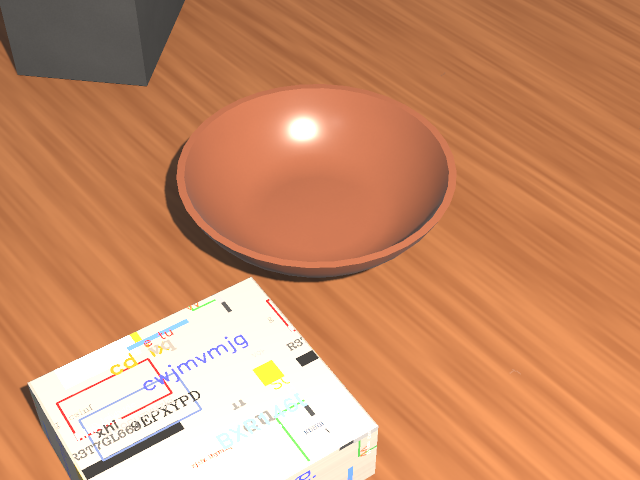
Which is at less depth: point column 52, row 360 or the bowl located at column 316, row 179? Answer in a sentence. Between the bowl located at column 316, row 179 and point column 52, row 360, the nearer to the camera turns out to be point column 52, row 360.
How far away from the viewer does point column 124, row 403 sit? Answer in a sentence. Measured from the camera, point column 124, row 403 is 32 cm away.
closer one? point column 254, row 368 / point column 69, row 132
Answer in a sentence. Between point column 254, row 368 and point column 69, row 132, the one that comes first in depth is point column 254, row 368.
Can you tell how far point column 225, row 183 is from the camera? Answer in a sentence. The estimated depth of point column 225, row 183 from the camera is 42 cm.
